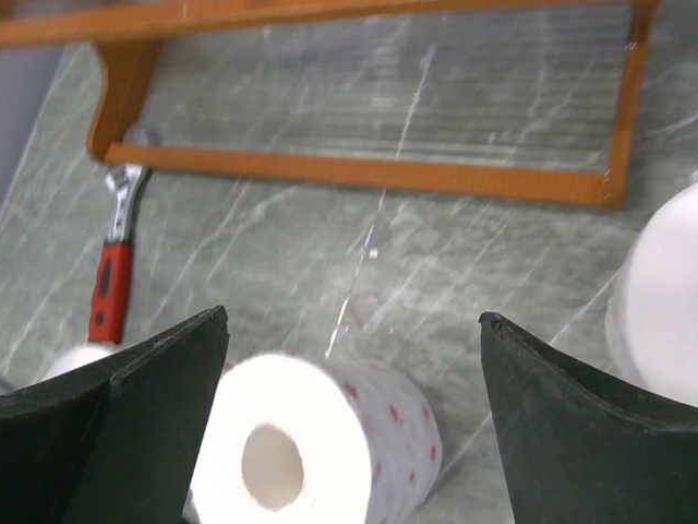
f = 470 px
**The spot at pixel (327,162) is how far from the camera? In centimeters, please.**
37.4 centimeters

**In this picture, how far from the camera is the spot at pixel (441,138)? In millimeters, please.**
358 millimeters

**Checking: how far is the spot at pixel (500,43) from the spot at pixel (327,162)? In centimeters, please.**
15.9 centimeters

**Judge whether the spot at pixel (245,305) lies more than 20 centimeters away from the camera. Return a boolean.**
true

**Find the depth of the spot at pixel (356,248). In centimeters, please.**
37.4 centimeters

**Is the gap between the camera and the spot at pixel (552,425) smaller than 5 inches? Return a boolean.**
true

